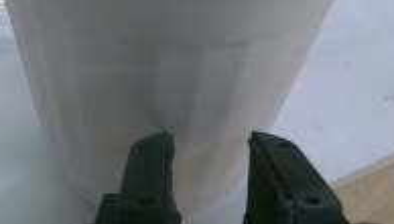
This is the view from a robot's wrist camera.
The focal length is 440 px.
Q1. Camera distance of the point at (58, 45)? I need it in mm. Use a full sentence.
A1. The distance from the camera to the point at (58, 45) is 82 mm.

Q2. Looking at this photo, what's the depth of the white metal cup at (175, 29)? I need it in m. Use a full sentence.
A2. Measured from the camera, the white metal cup at (175, 29) is 0.074 m away.

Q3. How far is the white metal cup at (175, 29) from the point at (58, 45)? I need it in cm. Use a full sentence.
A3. Measured in 3D, the distance from the white metal cup at (175, 29) to the point at (58, 45) is 2.4 cm.

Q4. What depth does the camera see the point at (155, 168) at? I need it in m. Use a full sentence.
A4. From where the picture was taken, the point at (155, 168) is about 0.084 m away.

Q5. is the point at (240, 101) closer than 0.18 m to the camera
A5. Yes.

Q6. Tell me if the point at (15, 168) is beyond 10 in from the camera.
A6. No.

